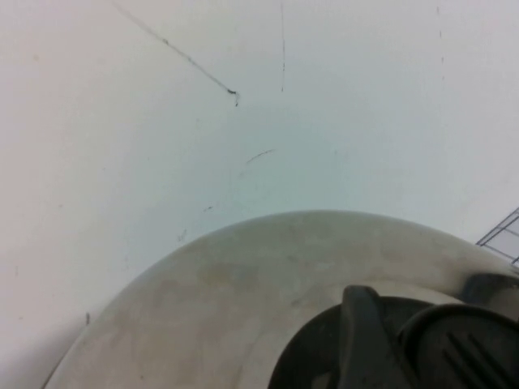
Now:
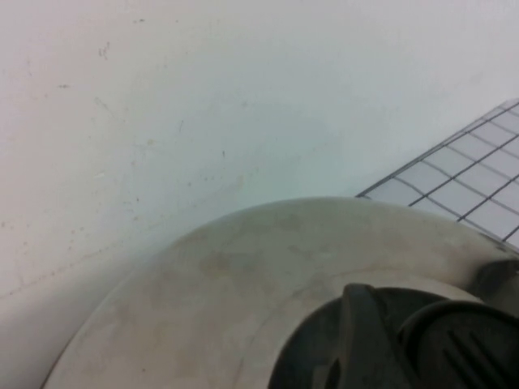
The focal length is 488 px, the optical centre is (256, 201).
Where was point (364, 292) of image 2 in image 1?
on the gripper
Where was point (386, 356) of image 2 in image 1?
on the gripper
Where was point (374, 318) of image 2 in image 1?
on the gripper
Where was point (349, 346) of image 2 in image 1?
on the gripper
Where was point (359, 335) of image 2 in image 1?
on the gripper
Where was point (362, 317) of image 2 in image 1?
on the gripper
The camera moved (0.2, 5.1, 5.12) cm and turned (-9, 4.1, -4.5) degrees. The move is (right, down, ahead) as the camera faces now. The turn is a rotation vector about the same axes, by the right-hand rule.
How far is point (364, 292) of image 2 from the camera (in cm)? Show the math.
Same point in image 1: it moves with the camera, so can't triangulate
Estimated depth ≈ 10.7 cm
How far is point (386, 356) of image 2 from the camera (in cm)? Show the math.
Same point in image 1: it moves with the camera, so can't triangulate
Estimated depth ≈ 8.1 cm
